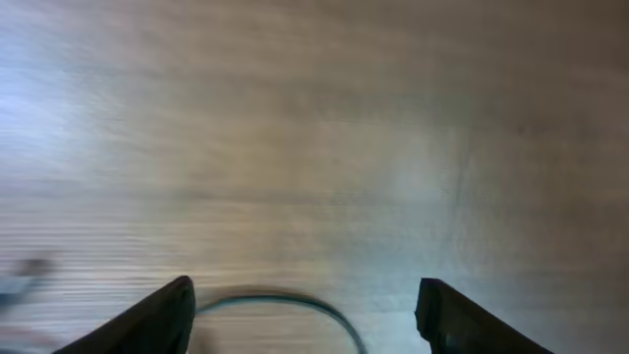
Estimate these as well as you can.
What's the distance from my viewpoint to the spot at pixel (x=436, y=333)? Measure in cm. 8.4 centimeters
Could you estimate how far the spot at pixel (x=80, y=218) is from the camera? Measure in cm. 16.1 centimeters
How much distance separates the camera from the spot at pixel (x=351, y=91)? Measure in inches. 6.9 inches
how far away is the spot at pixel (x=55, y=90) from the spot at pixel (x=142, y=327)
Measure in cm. 13.8 centimeters
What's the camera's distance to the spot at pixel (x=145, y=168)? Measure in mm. 162 millimeters
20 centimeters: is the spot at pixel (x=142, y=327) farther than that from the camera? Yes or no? no
